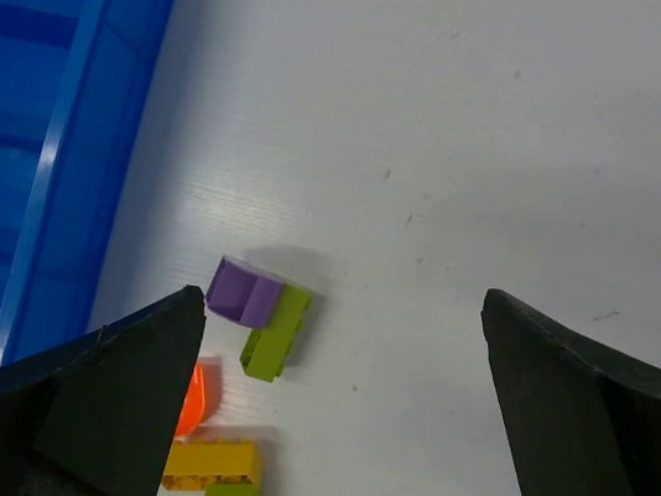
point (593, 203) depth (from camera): 13.0in
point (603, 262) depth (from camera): 12.9in
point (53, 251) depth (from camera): 12.1in
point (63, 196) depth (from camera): 11.9in
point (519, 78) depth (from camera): 13.5in
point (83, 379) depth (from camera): 3.5in
